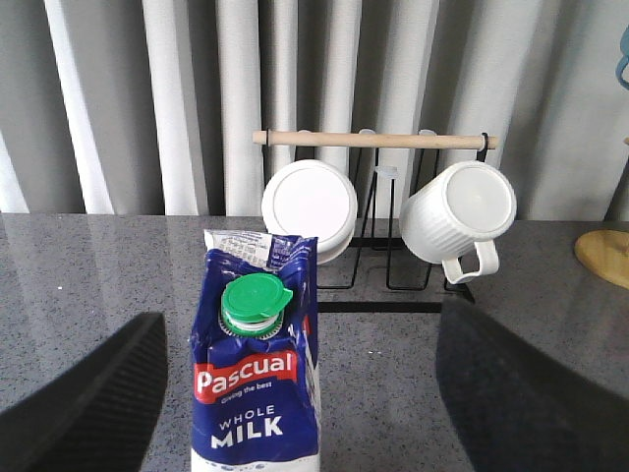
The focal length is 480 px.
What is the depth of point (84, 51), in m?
0.55
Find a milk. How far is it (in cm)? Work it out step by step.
Location: (257, 384)
Opposite edges: (191, 351), (317, 351)
Apparent size = 317 - 191 = 126 px
Physical size ~ 6.1 cm
Depth = focal length * physical size / apparent size = 480 * 6.1 / 126 = 23.2 cm
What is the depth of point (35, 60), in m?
0.58
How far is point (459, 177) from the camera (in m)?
0.43
